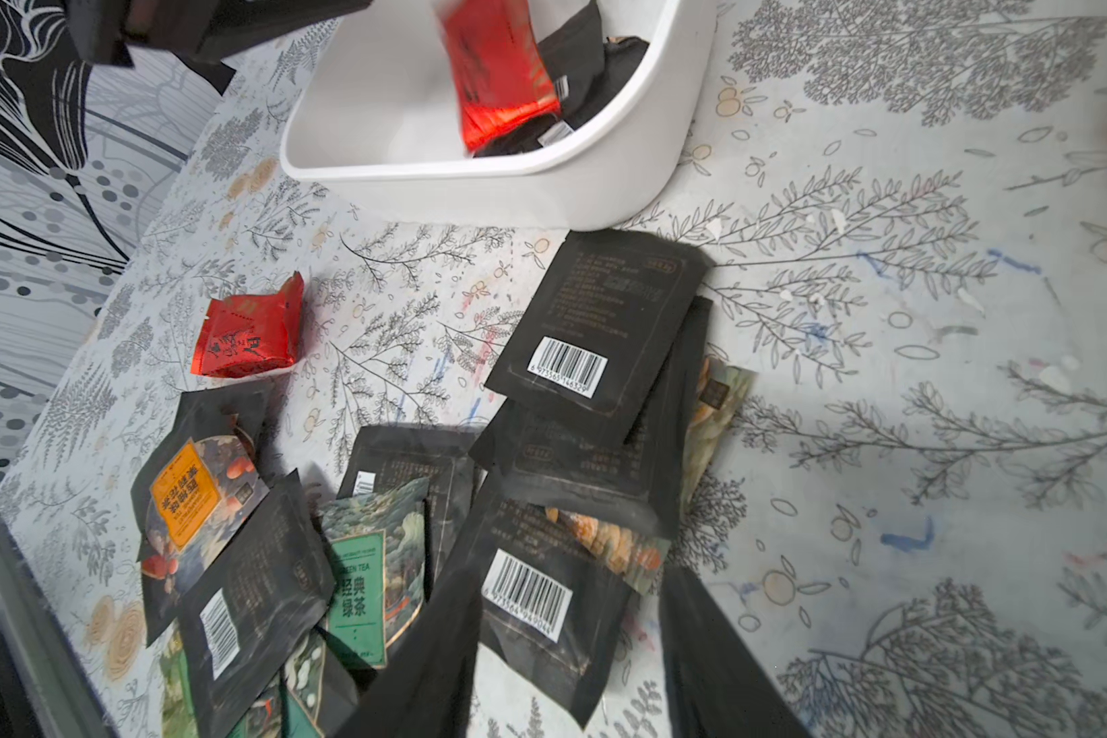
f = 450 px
<question>Looking at the picture, what's the actual width of the black barcode tea bag at pixel x=531, y=602?
[A] 1.5 centimeters
[B] 4.8 centimeters
[C] 3.3 centimeters
[D] 2.2 centimeters</question>
<answer>B</answer>
<question>How long would the black barcode tea bag at pixel x=531, y=602 be if I held it up to a ruler?
[A] 7.4 centimeters
[B] 4.2 centimeters</question>
<answer>A</answer>
<question>Using depth, how far is the red tea bag at pixel x=496, y=63 from the black barcode tea bag at pixel x=531, y=602?
[A] 48.0 centimeters
[B] 25.9 centimeters</question>
<answer>B</answer>
<question>The black barcode tea bag at pixel x=531, y=602 vs the red tea bag at pixel x=496, y=63, which is nearer the lens?
[A] the red tea bag
[B] the black barcode tea bag</question>
<answer>B</answer>
